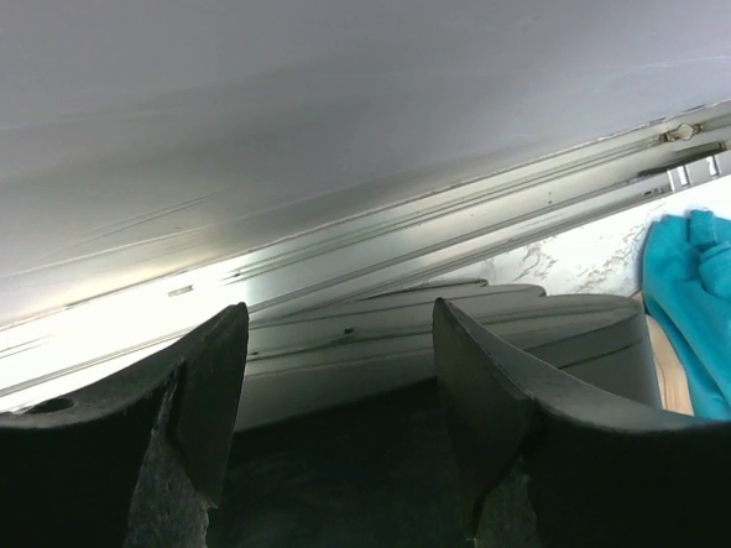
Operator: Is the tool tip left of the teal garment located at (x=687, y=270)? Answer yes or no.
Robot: yes
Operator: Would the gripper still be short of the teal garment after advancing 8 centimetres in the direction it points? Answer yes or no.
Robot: yes
